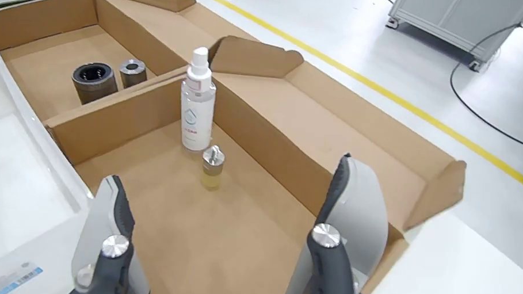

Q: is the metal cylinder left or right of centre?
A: Left
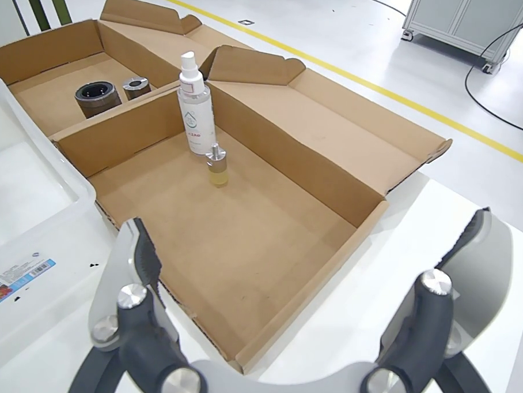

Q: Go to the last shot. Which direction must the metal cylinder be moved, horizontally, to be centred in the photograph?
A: Right
